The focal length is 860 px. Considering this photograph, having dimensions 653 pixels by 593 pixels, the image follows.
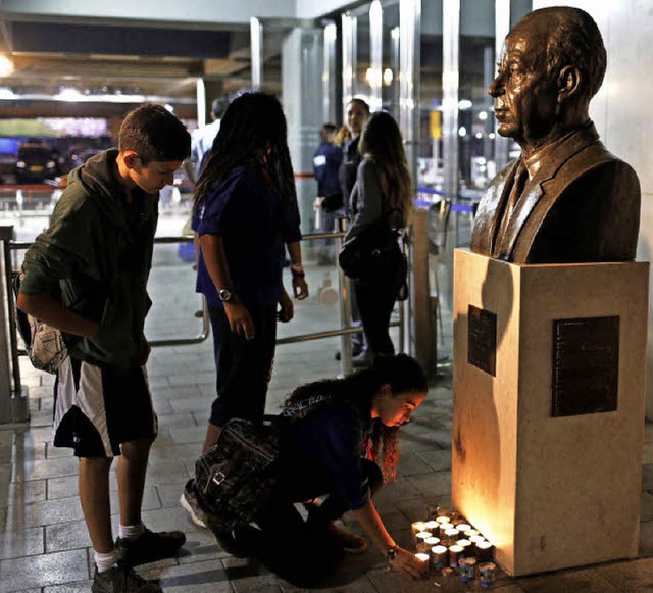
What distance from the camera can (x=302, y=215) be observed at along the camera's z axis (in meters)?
11.7

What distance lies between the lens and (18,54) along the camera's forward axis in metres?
11.2

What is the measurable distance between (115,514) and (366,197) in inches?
91.5

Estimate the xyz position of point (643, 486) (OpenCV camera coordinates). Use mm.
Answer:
(1450, 869, 3918)

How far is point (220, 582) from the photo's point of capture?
10.1 feet

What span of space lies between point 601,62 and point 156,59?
32.1 ft

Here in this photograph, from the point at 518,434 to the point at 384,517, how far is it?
92cm

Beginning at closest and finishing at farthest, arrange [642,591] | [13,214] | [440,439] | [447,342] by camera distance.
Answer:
[642,591] → [440,439] → [447,342] → [13,214]

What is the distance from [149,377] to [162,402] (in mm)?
648

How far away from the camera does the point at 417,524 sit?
338cm

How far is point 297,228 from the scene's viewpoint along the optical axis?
3.79m

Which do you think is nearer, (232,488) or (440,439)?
(232,488)

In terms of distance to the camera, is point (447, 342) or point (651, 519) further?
point (447, 342)

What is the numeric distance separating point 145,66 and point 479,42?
19.7ft

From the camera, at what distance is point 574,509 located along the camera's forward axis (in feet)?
10.1

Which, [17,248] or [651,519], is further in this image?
[17,248]

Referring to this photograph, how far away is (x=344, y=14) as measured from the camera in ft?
34.6

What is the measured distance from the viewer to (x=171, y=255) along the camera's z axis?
12.2 meters

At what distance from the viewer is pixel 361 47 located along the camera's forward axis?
10.4 m

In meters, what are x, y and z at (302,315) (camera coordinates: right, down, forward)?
(-0.23, 0.19, 8.20)

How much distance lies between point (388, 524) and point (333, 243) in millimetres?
7591

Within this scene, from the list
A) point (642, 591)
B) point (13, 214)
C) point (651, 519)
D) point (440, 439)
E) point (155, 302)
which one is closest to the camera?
point (642, 591)

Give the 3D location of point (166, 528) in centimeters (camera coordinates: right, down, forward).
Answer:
(-66, 96, 354)
